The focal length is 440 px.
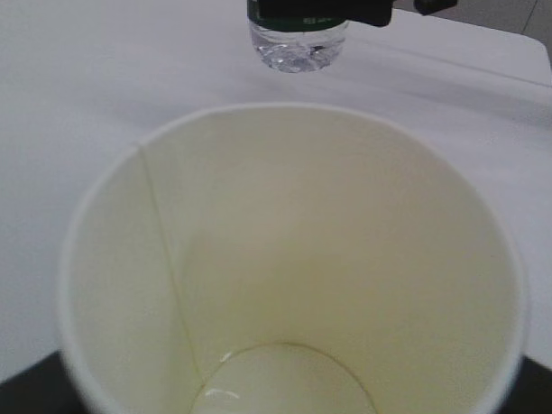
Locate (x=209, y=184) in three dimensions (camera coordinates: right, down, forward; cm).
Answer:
(-1.6, -0.5, 10.5)

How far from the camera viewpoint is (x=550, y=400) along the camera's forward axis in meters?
0.07

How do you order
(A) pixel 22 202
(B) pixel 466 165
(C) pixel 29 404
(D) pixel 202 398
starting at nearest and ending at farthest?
(C) pixel 29 404
(D) pixel 202 398
(A) pixel 22 202
(B) pixel 466 165

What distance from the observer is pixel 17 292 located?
0.674 feet

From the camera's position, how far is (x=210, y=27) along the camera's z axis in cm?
45.3

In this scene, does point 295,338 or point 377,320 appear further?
point 295,338

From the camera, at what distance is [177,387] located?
11.8 centimetres

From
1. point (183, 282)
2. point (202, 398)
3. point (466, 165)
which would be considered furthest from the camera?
point (466, 165)

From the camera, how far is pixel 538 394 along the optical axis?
68 mm

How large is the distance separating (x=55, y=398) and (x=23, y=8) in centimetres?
50.2

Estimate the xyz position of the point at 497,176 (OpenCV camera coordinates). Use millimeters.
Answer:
(151, -21, 304)

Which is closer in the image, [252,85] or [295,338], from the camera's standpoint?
[295,338]

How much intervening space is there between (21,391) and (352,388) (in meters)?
0.10

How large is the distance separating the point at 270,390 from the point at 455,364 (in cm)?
7.8

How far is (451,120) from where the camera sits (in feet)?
1.17

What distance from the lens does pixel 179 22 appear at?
458 millimetres

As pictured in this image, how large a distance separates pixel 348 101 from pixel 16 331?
0.28m

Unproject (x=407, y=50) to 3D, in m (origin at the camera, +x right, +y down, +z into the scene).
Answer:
(0.136, -0.162, 0.456)

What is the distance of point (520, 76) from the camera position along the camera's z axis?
1.417ft

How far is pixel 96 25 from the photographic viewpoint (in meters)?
0.43

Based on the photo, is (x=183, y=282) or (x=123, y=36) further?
(x=123, y=36)

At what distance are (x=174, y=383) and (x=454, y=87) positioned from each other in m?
0.37

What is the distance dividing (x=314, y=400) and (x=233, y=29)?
1.319ft
